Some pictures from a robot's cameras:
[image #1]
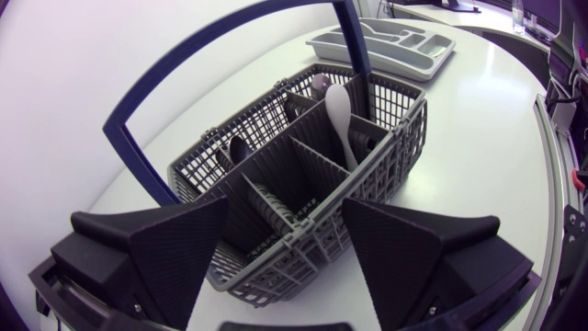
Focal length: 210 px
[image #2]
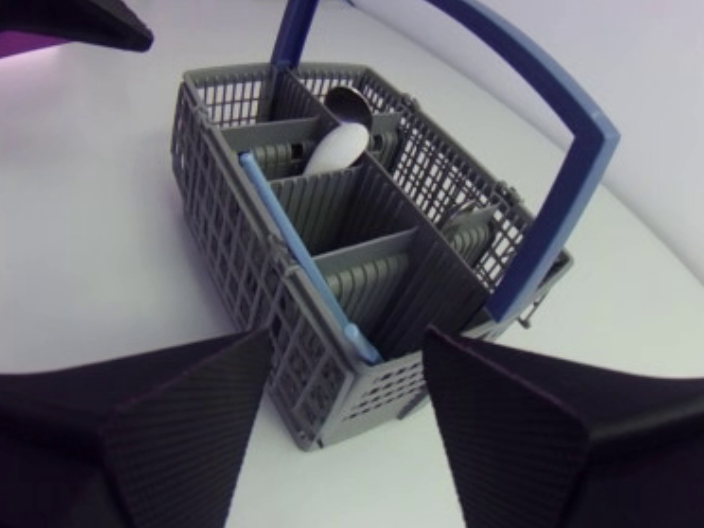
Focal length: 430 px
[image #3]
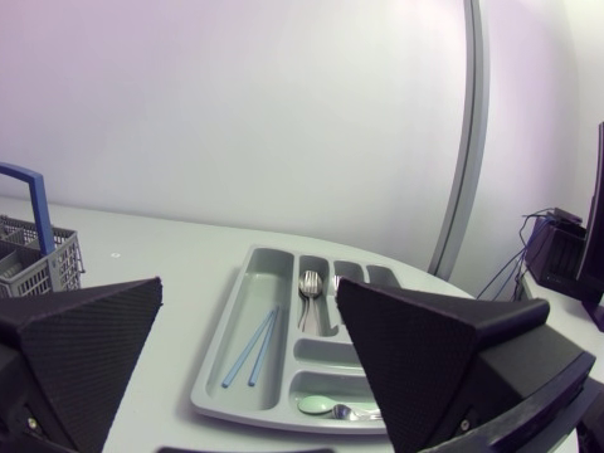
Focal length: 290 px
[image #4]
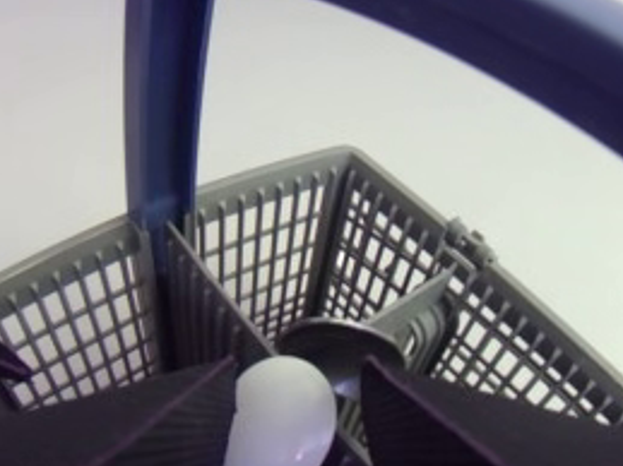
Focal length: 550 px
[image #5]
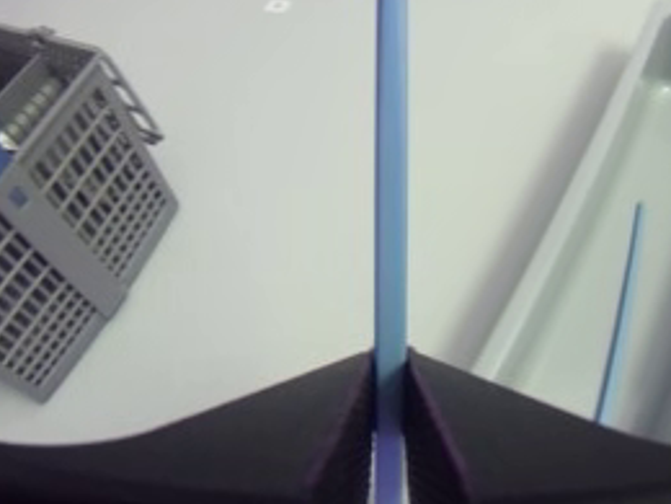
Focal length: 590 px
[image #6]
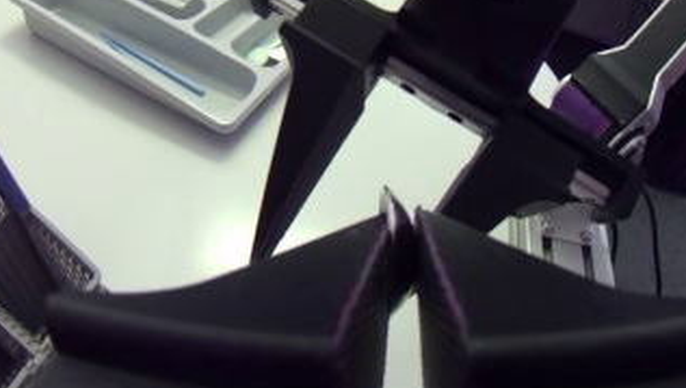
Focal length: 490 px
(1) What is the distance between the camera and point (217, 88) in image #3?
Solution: 669 mm.
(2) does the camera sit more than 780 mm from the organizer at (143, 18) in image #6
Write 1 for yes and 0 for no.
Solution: 0
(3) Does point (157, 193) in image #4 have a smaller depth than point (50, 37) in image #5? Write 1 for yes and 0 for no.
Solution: 1
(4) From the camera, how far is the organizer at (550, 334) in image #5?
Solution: 257 mm.
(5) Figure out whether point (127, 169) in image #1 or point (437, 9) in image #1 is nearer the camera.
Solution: Point (127, 169) in image #1.
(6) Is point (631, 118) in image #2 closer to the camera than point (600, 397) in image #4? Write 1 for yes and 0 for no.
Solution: 0
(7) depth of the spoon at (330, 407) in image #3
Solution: 267 mm.
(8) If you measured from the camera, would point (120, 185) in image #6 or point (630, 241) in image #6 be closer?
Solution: Point (120, 185) in image #6.
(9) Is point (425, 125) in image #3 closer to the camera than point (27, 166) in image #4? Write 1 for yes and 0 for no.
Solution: 0
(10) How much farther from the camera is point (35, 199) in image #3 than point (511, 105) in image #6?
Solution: 36 mm.
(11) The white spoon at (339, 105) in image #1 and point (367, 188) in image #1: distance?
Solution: 82 mm.
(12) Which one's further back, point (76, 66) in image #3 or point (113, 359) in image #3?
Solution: Point (76, 66) in image #3.
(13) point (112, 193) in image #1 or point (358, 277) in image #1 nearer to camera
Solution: Point (358, 277) in image #1.
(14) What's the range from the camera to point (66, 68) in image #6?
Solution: 482 mm.
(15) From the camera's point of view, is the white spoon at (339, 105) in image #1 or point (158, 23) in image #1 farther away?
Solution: Point (158, 23) in image #1.
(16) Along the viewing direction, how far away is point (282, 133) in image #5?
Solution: 354 mm.
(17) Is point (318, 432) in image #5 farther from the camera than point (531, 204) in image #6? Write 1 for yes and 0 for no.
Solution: 0
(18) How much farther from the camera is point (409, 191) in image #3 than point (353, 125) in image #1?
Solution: 682 mm.
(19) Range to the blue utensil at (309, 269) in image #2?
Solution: 163 mm.
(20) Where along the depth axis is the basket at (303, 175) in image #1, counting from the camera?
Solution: 214 mm.
